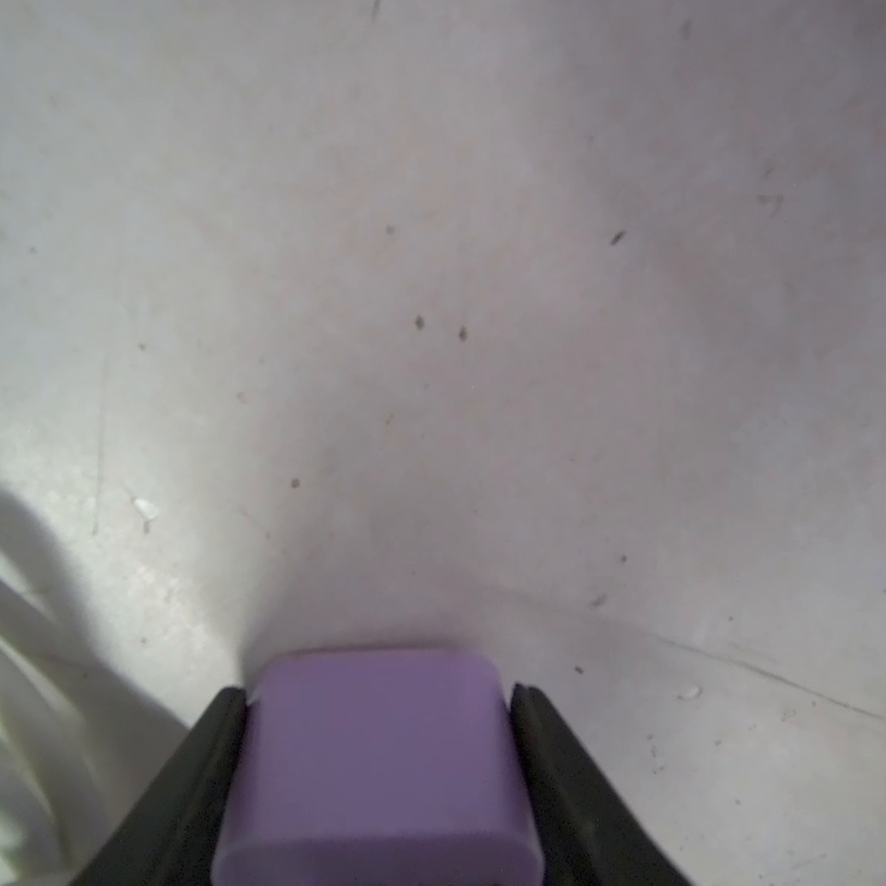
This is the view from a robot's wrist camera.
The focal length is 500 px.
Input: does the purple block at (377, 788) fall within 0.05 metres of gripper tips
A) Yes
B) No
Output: A
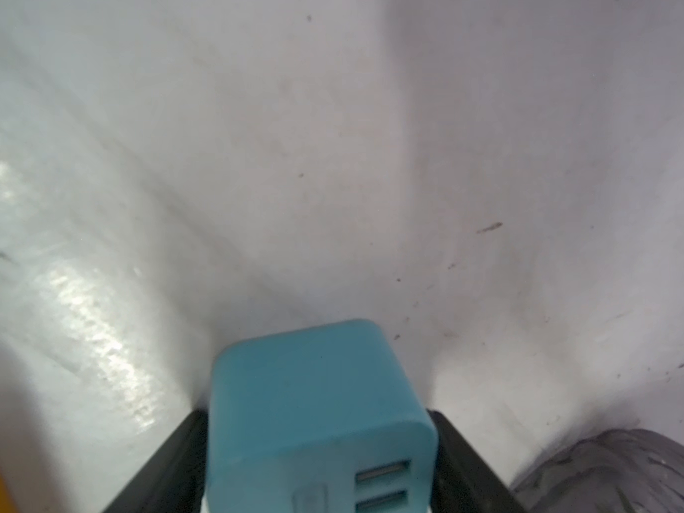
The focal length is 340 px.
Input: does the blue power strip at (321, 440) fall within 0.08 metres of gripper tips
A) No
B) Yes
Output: B
